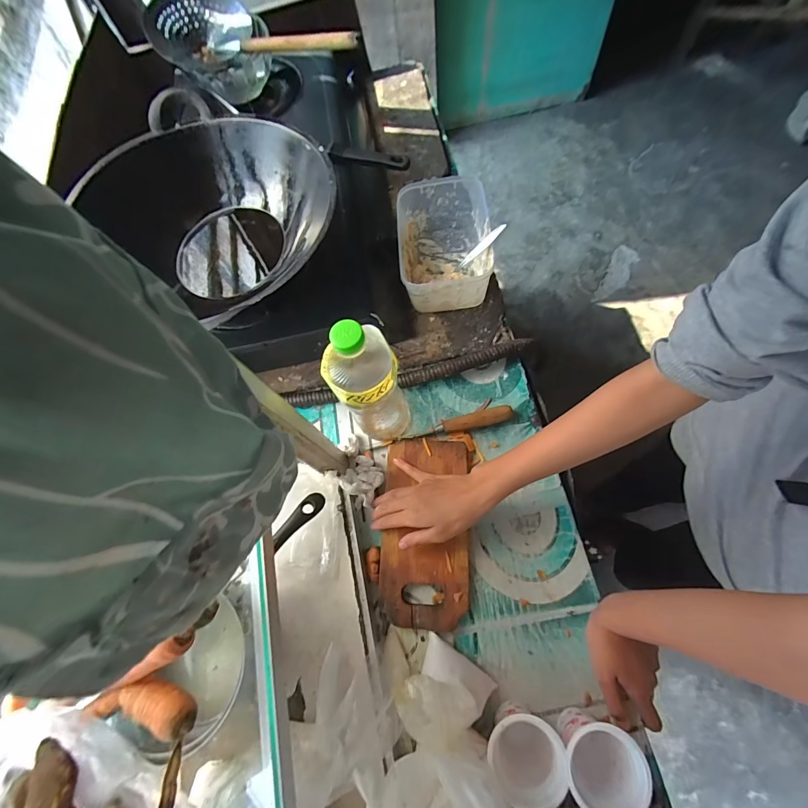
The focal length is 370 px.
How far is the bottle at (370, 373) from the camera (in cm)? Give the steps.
Endpoints: (332, 326), (403, 434)
Real size ≈ 15.4 cm
Size in the image = √((403 − 332)² + (434 − 326)²) = 129 px
Depth = focal length × real size / size in the image = 370 × 15.4 / 129 = 44.2 cm
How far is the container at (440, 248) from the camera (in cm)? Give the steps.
Endpoints: (446, 176), (446, 311)
Real size ≈ 21.6 cm
Size in the image = 311 − 176 = 135 px
Depth = focal length × real size / size in the image = 370 × 21.6 / 135 = 59.2 cm
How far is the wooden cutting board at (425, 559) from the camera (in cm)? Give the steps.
Endpoints: (424, 437), (424, 629)
Real size ≈ 25.2 cm
Size in the image = 629 − 437 = 192 px
Depth = focal length × real size / size in the image = 370 × 25.2 / 192 = 48.6 cm
